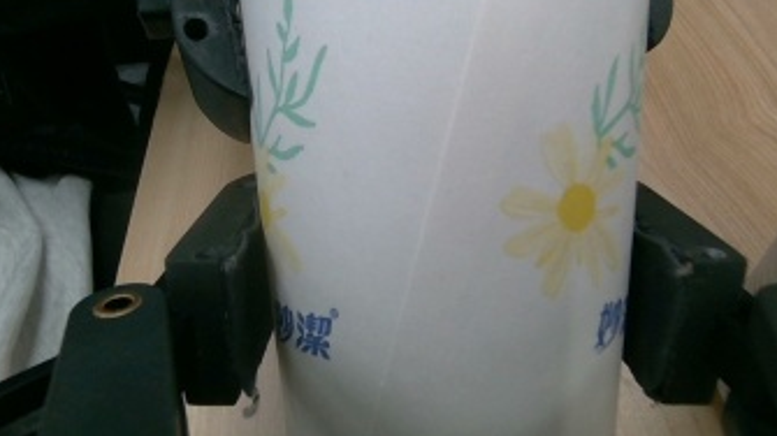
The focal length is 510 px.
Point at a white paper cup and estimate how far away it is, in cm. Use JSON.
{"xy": [446, 15], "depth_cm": 5.6}
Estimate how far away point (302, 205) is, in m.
0.066
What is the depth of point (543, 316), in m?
0.064
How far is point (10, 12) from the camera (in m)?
0.273
